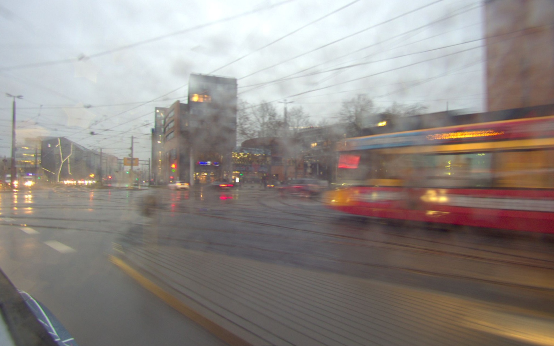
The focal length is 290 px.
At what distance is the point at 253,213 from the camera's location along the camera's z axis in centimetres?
1236

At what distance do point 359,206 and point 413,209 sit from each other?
5.86ft

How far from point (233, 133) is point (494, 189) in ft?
172

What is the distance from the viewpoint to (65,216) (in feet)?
36.8

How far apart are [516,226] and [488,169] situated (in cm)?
146

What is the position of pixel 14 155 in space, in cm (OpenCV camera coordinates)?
(-3996, -248, 4460)

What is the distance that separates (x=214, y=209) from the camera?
14.8 meters

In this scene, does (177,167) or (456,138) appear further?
(177,167)

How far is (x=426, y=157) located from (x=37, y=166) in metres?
78.2

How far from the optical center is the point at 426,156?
28.1 feet

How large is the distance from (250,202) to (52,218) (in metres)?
10.4

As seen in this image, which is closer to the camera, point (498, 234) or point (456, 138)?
point (498, 234)

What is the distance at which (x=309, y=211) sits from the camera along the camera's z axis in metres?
13.7

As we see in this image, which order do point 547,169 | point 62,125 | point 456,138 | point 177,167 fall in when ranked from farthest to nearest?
1. point 177,167
2. point 62,125
3. point 456,138
4. point 547,169

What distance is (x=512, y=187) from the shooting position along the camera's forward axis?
708 cm

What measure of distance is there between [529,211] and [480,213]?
96cm

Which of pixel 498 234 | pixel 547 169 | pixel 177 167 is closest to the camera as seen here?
pixel 547 169

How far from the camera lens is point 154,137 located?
25.1 meters

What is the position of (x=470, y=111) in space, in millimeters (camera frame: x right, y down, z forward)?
(5390, -1594, 7840)

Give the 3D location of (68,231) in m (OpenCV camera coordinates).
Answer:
(-5.65, 1.59, 7.96)

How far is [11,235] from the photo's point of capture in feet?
24.9

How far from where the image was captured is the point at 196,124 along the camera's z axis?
2211 inches

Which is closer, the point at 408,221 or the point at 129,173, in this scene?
the point at 408,221
